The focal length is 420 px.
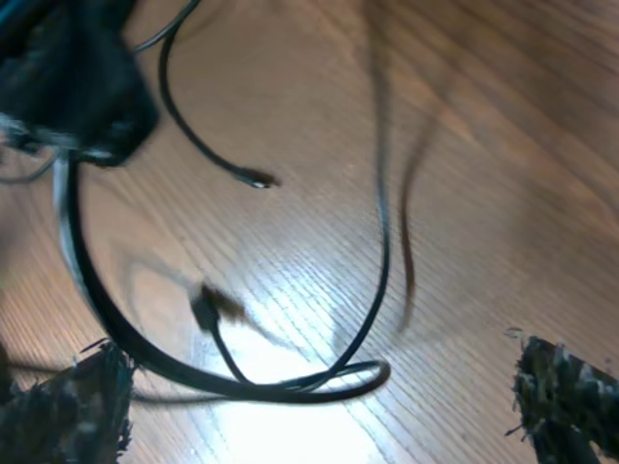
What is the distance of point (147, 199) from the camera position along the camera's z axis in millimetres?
326

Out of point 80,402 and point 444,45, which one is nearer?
point 80,402

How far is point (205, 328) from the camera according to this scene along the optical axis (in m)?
0.29

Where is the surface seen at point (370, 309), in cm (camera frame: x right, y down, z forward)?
(3.7, 4.7, 25.1)

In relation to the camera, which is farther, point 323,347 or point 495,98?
point 323,347

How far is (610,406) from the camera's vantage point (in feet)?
0.21

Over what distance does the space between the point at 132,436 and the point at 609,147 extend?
0.36m

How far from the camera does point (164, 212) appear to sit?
1.044 feet

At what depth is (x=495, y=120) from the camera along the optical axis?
232 mm

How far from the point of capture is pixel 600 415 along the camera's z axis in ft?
0.21

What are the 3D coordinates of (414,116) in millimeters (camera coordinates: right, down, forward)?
(63, -69, 250)

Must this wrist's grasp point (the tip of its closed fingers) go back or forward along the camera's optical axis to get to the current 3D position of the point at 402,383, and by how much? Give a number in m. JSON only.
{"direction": "forward", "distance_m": 0.145}

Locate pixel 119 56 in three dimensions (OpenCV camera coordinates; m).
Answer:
(-0.031, -0.029, 0.068)

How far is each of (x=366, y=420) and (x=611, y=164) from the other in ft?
0.63

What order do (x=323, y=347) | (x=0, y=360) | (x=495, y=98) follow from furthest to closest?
(x=0, y=360)
(x=323, y=347)
(x=495, y=98)

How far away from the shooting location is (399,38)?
10.16 inches

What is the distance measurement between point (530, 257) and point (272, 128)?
17.9 centimetres

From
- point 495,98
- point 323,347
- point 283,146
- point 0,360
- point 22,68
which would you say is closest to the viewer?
point 22,68

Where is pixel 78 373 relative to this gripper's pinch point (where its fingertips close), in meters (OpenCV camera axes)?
(-0.045, -0.007, -0.015)

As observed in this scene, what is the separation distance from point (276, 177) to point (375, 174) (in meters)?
0.07

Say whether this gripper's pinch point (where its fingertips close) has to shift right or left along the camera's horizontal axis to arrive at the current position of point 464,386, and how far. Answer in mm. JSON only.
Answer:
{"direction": "right", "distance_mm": 84}

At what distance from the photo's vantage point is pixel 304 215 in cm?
27.3

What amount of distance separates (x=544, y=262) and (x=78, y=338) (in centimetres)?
34.5

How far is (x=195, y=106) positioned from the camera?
0.32 meters

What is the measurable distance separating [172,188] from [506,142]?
0.23 m

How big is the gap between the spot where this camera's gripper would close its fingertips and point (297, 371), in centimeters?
18.0

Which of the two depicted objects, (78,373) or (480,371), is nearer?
(78,373)
